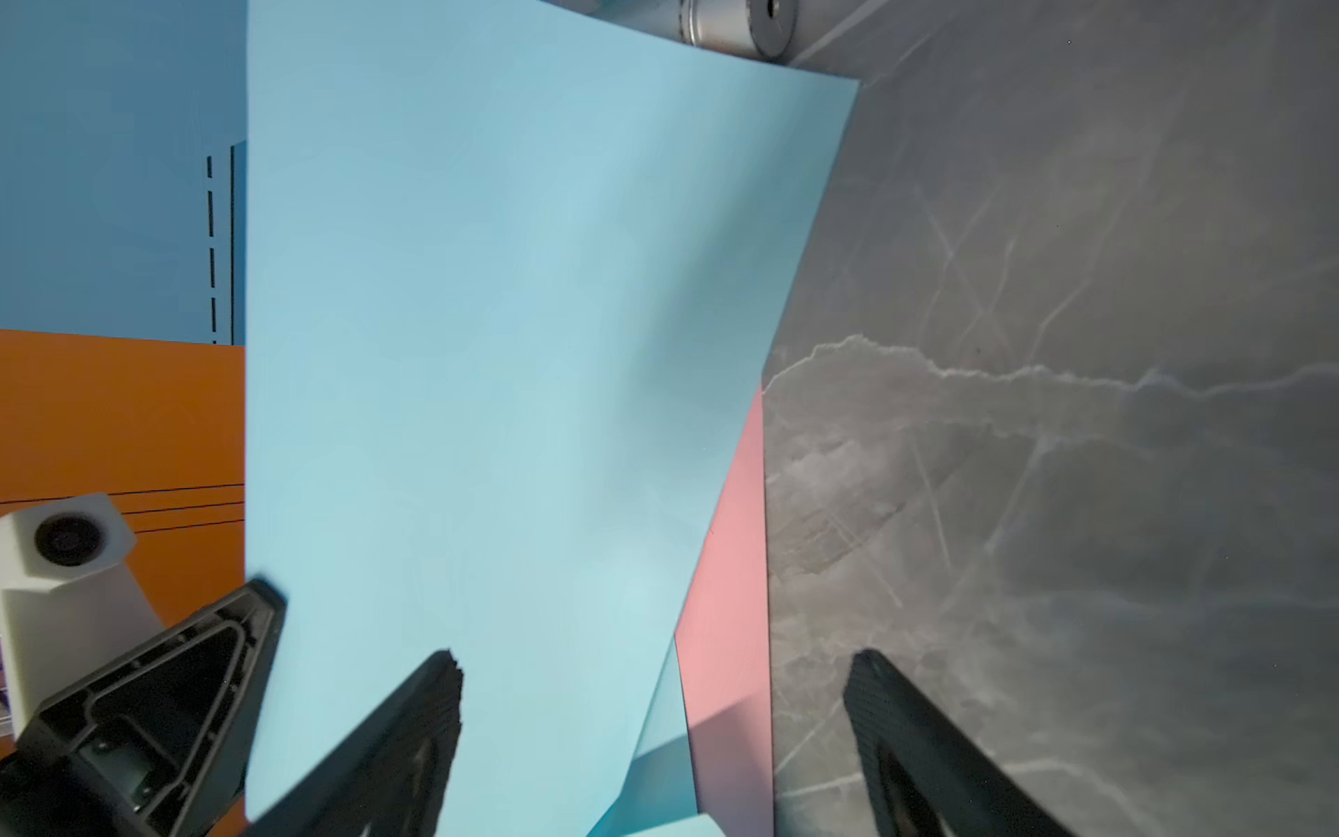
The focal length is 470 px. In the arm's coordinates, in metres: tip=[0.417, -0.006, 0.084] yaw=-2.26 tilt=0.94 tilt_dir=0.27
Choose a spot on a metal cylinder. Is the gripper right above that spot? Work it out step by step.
Metal cylinder: pixel (741, 27)
Where the gripper would land: (837, 588)
Gap right in the picture: about -0.018 m
Gap up in the picture: about 0.160 m
Picture right, in the arm's axes = (cos(yaw), sin(yaw)) = (cos(-2.26), sin(-2.26)) = (-0.636, -0.772)
Picture up, in the arm's axes = (-sin(yaw), cos(yaw)) = (0.772, -0.636)
Move = gap right * picture right + gap up * picture up = -0.018 * (-0.636, -0.772) + 0.160 * (0.772, -0.636) = (0.135, -0.088) m
Goal = tip + move = (0.417, -0.006) + (0.135, -0.088) = (0.552, -0.094) m
Length of the move = sqrt(0.135^2 + (-0.088)^2) = 0.161 m
Lined up (within 0.02 m)? 0.161 >= 0.02, so no
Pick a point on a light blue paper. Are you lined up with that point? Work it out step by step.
Light blue paper: pixel (537, 187)
Where the gripper would land: (837, 588)
Gap right in the picture: about -0.088 m
Gap up in the picture: about 0.129 m
Picture right, in the arm's axes = (cos(yaw), sin(yaw)) = (cos(-2.26), sin(-2.26)) = (-0.636, -0.772)
Picture up, in the arm's axes = (-sin(yaw), cos(yaw)) = (0.772, -0.636)
Move = gap right * picture right + gap up * picture up = -0.088 * (-0.636, -0.772) + 0.129 * (0.772, -0.636) = (0.156, -0.014) m
Goal = tip + move = (0.417, -0.006) + (0.156, -0.014) = (0.573, -0.020) m
Length of the move = sqrt(0.156^2 + (-0.014)^2) = 0.157 m
Lined up (within 0.02 m)? 0.157 >= 0.02, so no
